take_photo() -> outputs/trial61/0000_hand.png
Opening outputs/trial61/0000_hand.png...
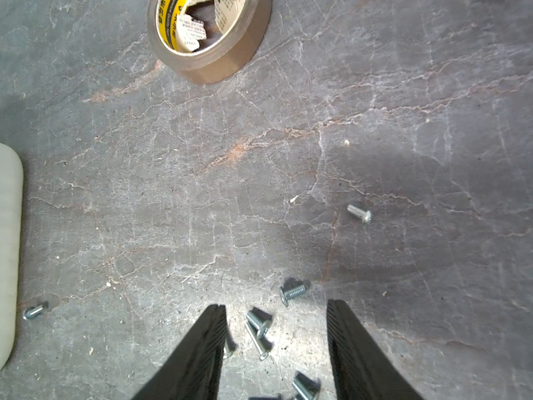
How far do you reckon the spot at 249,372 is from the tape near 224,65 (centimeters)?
I get 19.9 cm.
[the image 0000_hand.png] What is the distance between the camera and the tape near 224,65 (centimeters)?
The tape near 224,65 sits about 16.4 cm away.
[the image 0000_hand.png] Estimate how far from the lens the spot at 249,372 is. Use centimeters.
15.1 cm.
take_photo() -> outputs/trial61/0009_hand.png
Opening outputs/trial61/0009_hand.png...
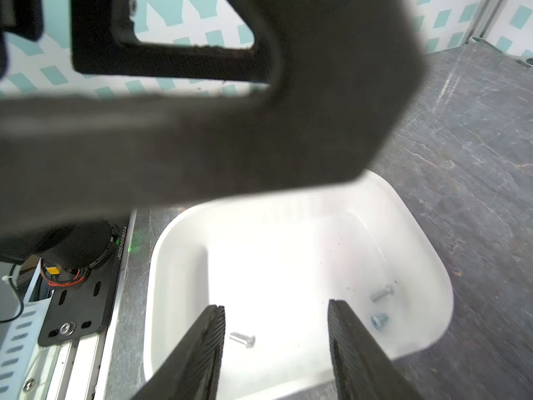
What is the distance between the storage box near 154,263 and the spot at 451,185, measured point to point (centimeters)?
Around 36.5 cm.
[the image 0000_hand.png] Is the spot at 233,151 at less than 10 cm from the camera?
no
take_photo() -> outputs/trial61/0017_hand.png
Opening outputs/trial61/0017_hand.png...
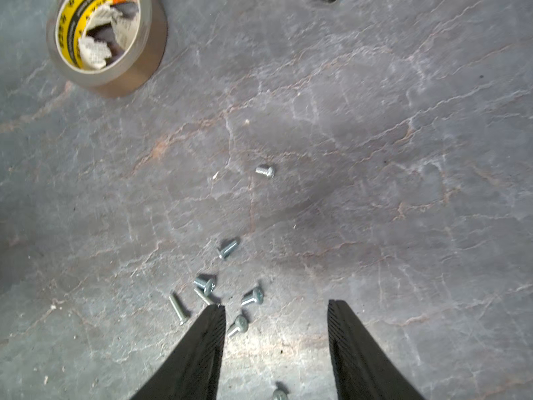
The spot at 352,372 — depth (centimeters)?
Roughly 6.6 cm.
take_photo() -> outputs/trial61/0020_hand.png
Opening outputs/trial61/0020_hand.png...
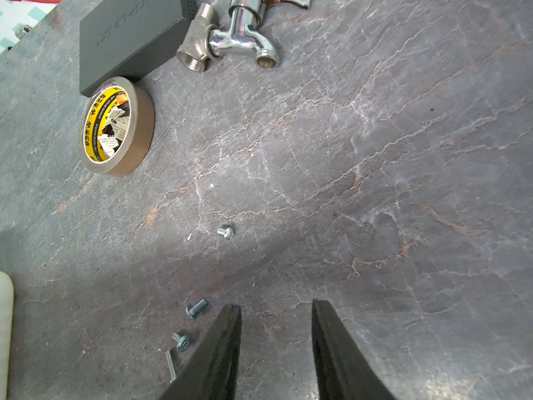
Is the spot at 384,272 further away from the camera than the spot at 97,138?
no
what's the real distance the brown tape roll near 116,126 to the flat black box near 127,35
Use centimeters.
It's about 9.6 cm.
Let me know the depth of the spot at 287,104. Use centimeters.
Around 17.8 cm.
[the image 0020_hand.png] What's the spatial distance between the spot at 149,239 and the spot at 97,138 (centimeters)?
My estimate is 13.8 cm.
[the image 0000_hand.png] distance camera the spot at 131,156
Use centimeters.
The camera is 20.5 cm from the spot at 131,156.
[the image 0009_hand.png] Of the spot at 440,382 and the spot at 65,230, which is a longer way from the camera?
The spot at 65,230 sits farther back.
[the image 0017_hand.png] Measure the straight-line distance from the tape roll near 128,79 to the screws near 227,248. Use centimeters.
~15.5 cm
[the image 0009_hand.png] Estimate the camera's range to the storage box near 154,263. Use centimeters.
It's roughly 21.4 cm from the lens.
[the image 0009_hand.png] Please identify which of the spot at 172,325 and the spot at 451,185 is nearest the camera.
Looks like the spot at 172,325.
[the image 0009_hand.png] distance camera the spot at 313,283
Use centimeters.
Looks like 24.6 cm.
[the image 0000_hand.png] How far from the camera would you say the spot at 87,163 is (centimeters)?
Approximately 22.5 cm.
